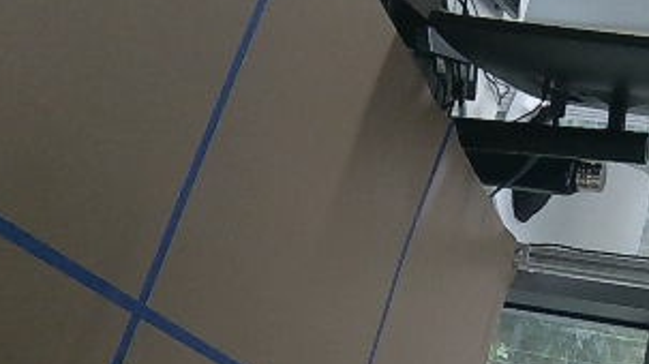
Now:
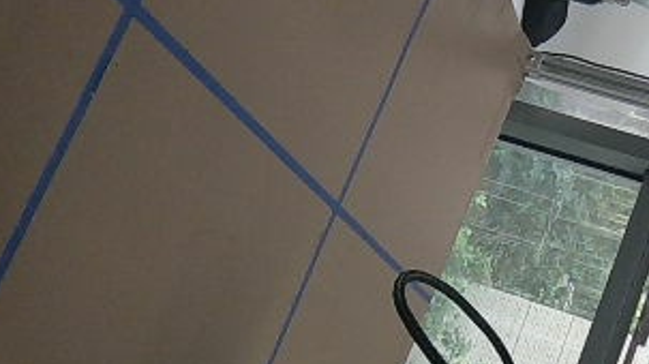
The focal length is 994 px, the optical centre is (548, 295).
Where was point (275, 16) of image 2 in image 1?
[270, 281]
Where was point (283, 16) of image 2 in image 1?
[278, 279]
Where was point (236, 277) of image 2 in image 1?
out of view
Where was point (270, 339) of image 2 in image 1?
out of view
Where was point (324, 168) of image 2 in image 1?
out of view
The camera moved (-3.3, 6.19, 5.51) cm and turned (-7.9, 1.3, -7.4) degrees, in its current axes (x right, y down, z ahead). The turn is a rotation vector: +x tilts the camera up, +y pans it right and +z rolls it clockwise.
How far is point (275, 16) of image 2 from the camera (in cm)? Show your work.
Match in image 1: (270, 281)
Lens distortion: small
Without the rotation = (270, 281) rotated by (7.9, -1.3, 7.4) degrees = (255, 104)
Disparity in y = 104 − 16 = 88 px
Pixels from centre = 104 − 295 = -191 px
Depth = (focal length × move down − pixels from centre × move ahead) ÷ disparity = (994 × 6.19 − (-191) × 5.51) ÷ 88 = (6152.86 − (-1052.41)) ÷ 88 = 7205.27 ÷ 88 = 81.9 cm
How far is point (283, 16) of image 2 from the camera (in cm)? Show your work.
Match in image 1: (278, 279)
Lens distortion: small
Without the rotation = (278, 279) rotated by (7.9, -1.3, 7.4) degrees = (263, 103)
Disparity in y = 103 − 16 = 87 px
Pixels from centre = 103 − 295 = -192 px
Depth = (focal length × move down − pixels from centre × move ahead) ÷ disparity = (994 × 6.19 − (-192) × 5.51) ÷ 87 = (6152.86 − (-1057.92)) ÷ 87 = 7210.78 ÷ 87 = 82.9 cm
